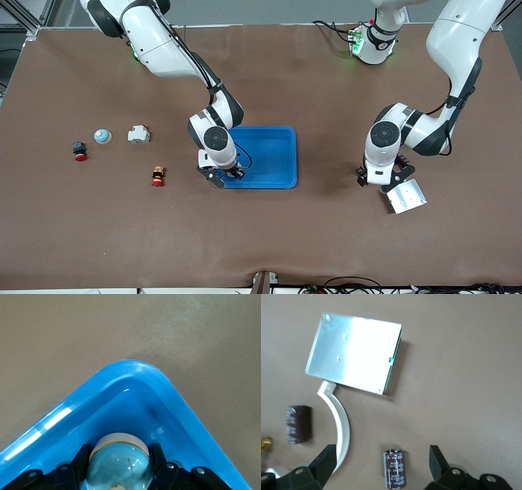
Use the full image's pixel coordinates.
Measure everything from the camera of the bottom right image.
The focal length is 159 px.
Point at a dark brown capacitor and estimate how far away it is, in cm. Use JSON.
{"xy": [394, 470], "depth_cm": 21.0}
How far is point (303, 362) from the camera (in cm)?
29.0
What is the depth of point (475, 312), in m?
0.23
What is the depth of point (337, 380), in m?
0.23
